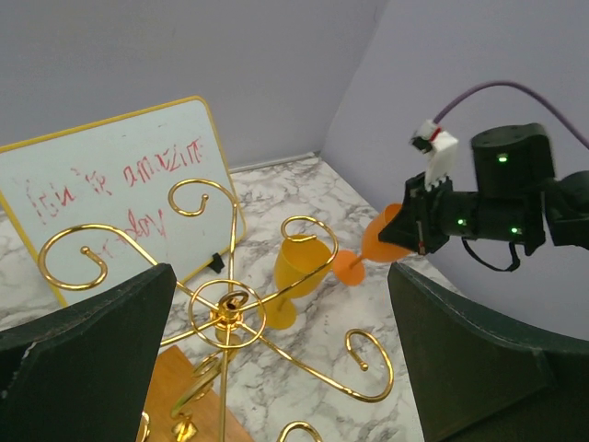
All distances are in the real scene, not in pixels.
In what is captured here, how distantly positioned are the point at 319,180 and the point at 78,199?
2.162ft

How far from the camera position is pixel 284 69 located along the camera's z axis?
80.7 centimetres

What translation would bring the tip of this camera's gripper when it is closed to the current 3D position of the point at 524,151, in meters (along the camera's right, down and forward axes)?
(0.227, -0.091, 0.197)

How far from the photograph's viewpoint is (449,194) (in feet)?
1.446

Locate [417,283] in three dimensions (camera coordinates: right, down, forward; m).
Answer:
(0.039, 0.019, 0.117)

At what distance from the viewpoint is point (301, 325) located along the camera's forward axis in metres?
0.658

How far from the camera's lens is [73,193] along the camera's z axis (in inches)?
18.26

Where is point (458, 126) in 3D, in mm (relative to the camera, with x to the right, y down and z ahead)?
(369, -226, 820)

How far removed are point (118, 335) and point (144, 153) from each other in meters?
0.498

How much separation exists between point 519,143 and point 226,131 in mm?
628

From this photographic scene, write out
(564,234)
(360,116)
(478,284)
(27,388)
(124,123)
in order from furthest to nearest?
(360,116)
(478,284)
(124,123)
(564,234)
(27,388)

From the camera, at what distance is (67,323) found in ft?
0.279

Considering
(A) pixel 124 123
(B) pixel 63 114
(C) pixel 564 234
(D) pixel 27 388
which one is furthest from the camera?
(B) pixel 63 114

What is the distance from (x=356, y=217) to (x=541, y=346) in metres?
0.895

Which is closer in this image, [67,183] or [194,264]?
[67,183]

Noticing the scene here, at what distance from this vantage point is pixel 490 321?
85 millimetres

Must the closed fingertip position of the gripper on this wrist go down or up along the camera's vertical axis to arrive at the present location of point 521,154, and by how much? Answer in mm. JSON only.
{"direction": "up", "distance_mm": 88}

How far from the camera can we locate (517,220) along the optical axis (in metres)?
0.378

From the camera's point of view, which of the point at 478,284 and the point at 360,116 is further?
the point at 360,116

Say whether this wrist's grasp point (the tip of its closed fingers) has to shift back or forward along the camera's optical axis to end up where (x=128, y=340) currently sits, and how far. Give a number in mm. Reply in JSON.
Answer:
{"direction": "back", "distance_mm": 40}

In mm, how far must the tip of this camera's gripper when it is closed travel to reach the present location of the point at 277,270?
415

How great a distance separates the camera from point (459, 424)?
0.281 ft

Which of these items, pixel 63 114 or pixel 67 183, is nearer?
pixel 67 183

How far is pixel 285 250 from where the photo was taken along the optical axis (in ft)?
1.898

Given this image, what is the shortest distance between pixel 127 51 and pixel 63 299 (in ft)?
1.266

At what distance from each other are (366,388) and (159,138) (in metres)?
0.534

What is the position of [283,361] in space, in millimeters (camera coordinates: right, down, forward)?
(-23, 225, 596)
